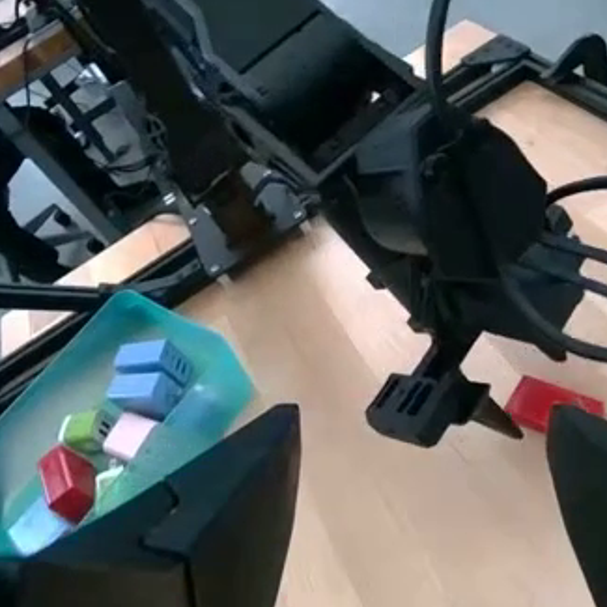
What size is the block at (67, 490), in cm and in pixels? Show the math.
Physical size ≈ 6.3 cm
Opposite edges: (67, 449), (67, 520)
Size in pixels = 520 - 449 = 71 px
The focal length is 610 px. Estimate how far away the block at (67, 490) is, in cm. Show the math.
Distance = focal length × physical size / size in pixels = 610 × 6.3 / 71 = 54.1 cm
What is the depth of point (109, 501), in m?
0.478
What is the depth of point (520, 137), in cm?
64.6
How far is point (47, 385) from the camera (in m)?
0.592
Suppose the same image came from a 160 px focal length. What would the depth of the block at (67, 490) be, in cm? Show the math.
Distance = focal length × physical size / size in pixels = 160 × 6.3 / 71 = 14.2 cm
